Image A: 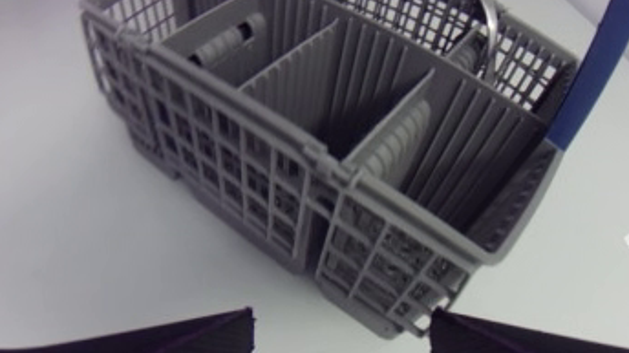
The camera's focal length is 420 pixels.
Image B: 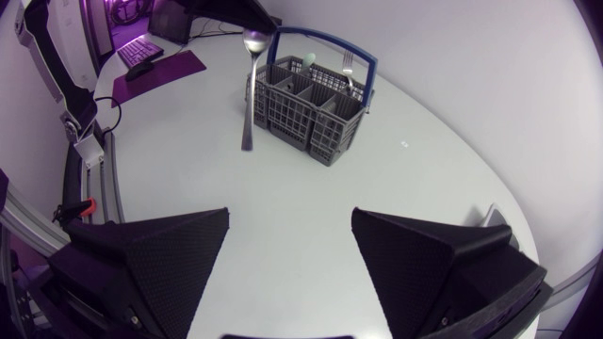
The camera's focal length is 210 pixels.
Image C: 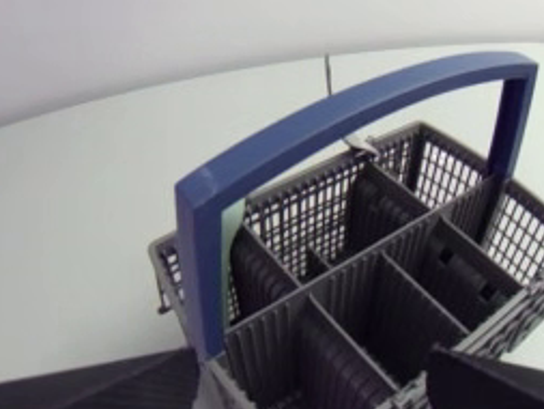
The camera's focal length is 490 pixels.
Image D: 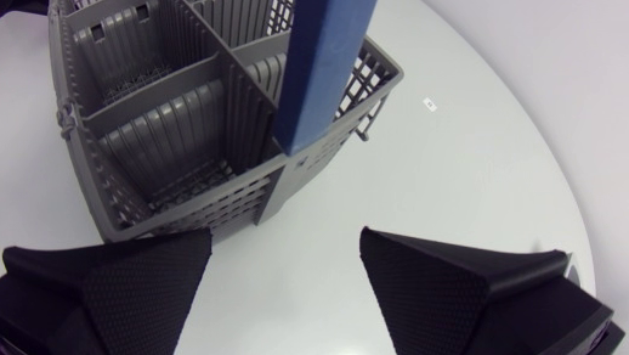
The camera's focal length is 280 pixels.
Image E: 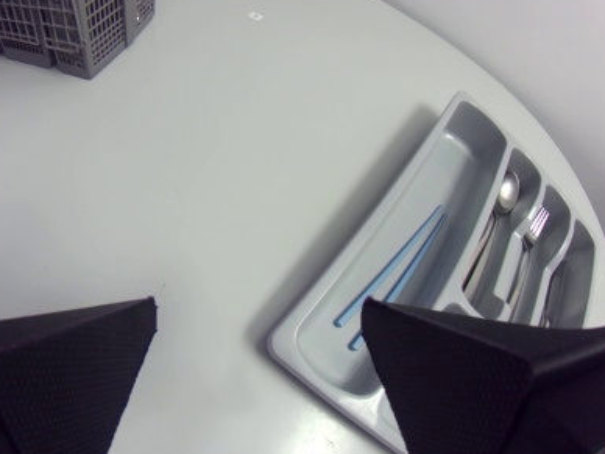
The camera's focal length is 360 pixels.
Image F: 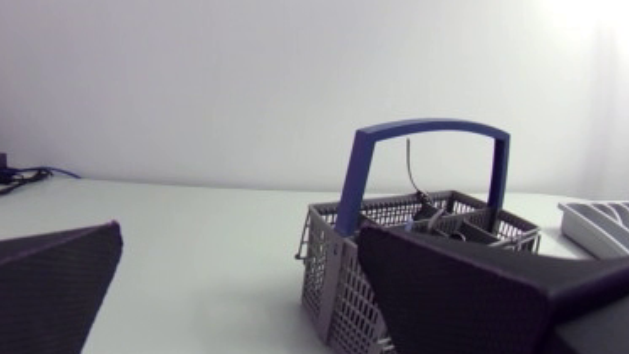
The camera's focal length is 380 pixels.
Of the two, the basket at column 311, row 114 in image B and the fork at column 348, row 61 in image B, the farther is the fork.
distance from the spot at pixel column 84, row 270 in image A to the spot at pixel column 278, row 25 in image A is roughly 7.3 in
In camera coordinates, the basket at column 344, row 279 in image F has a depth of 12.5 in.
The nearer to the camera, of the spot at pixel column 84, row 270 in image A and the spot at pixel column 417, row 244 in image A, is the spot at pixel column 417, row 244 in image A.
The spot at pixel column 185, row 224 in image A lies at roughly 9.5 in from the camera.
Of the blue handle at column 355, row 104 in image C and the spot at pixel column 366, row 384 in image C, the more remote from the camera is the spot at pixel column 366, row 384 in image C.
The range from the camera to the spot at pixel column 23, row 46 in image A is 13.1 in.
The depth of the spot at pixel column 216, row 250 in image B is 3.5 in.
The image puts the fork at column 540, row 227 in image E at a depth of 15.1 in.
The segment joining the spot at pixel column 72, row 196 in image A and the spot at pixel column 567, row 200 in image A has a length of 14.1 in.
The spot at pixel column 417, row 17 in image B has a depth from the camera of 19.7 in.
